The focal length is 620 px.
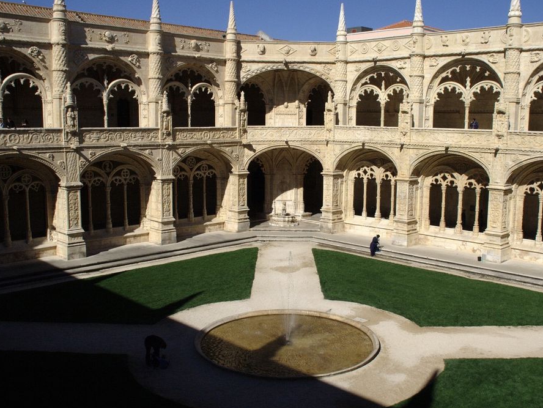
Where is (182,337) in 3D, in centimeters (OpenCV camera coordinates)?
(-268, 402, 1885)

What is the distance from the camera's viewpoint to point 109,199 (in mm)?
28860

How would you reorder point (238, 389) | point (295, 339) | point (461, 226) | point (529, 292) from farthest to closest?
point (461, 226), point (529, 292), point (295, 339), point (238, 389)

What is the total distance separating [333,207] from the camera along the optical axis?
32.4 meters

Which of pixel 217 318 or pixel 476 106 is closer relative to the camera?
pixel 217 318

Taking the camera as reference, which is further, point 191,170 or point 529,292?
point 191,170

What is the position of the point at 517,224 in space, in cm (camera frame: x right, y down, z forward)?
(1085, 92, 2717)

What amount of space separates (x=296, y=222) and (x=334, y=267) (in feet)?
24.6

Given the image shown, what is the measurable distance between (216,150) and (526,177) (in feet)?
48.3

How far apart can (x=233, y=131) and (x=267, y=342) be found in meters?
15.8

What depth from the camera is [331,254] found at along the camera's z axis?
29.0m

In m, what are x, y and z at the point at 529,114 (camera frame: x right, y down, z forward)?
(12.12, -4.23, 28.92)

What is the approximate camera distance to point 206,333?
1908 cm

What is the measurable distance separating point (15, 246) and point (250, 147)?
12.3 metres

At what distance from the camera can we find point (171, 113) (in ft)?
100.0

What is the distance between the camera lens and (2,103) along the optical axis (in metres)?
27.0

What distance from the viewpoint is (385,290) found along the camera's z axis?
2346cm

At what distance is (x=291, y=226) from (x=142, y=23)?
12679 mm

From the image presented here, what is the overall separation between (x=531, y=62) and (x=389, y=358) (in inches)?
629

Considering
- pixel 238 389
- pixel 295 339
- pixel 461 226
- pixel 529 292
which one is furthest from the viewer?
pixel 461 226

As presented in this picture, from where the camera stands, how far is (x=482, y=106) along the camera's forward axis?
107ft

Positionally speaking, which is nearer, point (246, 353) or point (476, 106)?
point (246, 353)

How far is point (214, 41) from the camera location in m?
31.7
